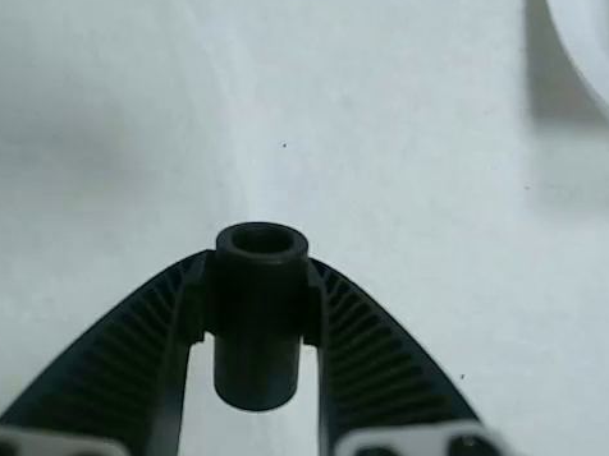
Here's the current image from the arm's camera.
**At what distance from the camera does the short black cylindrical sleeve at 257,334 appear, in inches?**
Depth: 5 inches.

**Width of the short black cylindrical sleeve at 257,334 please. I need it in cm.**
That'd be about 2 centimeters.

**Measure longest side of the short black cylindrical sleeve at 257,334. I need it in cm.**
That's around 4 centimeters.

